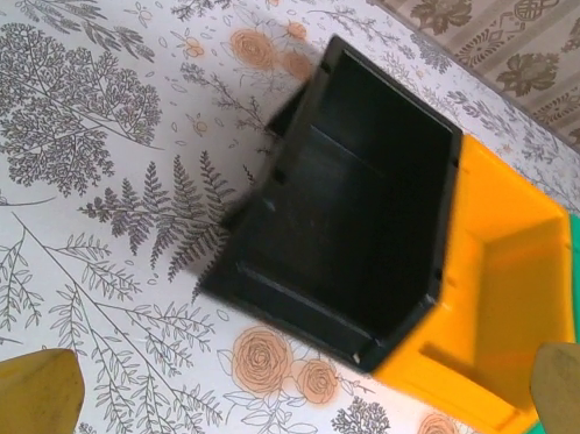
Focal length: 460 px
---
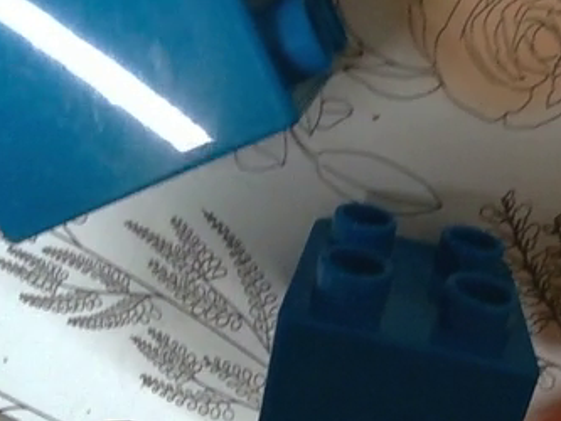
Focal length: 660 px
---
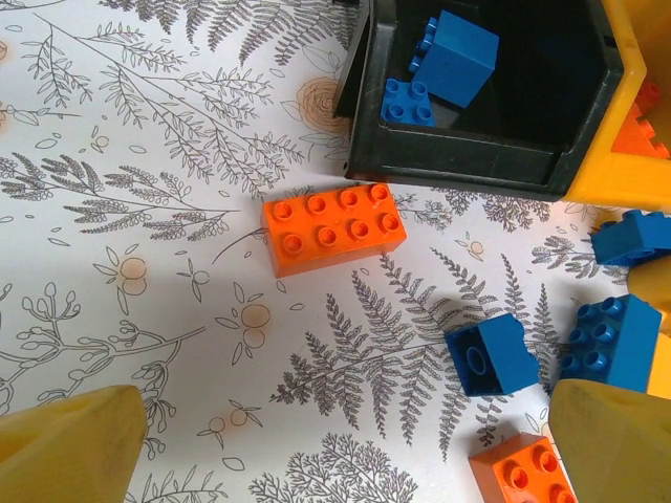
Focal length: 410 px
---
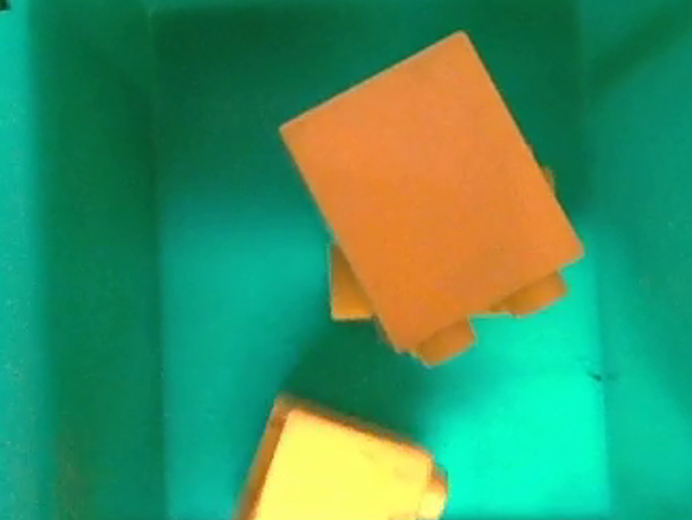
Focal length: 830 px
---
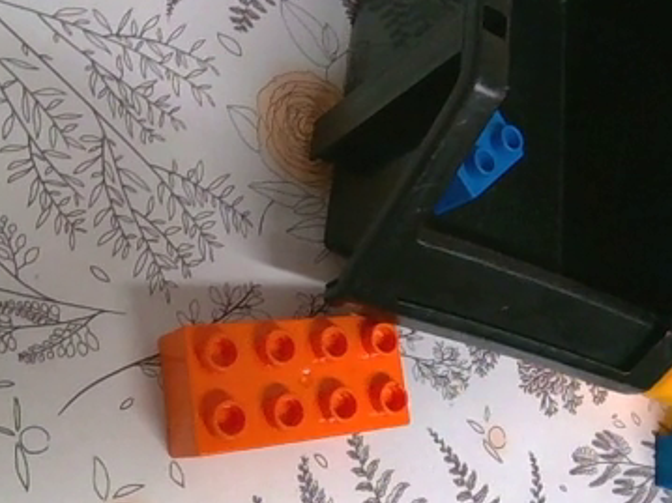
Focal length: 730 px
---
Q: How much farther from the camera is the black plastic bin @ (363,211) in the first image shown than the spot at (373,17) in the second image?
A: 0.263 meters
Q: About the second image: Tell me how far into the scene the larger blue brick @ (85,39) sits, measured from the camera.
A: about 0.068 meters
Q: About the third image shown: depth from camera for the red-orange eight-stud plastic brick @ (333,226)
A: about 0.189 meters
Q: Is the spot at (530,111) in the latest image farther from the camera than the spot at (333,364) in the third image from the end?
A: yes
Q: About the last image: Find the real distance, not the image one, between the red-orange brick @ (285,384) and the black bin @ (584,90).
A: about 0.184 meters
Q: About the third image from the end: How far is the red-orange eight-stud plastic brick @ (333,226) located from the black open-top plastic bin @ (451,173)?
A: about 0.064 meters
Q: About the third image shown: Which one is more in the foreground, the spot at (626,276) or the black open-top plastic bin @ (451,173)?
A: the black open-top plastic bin @ (451,173)
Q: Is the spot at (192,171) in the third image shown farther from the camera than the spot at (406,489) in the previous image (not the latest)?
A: yes
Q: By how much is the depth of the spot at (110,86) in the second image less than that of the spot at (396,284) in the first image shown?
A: 0.222 meters
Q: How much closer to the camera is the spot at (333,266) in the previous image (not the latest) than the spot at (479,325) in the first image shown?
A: 0.218 meters
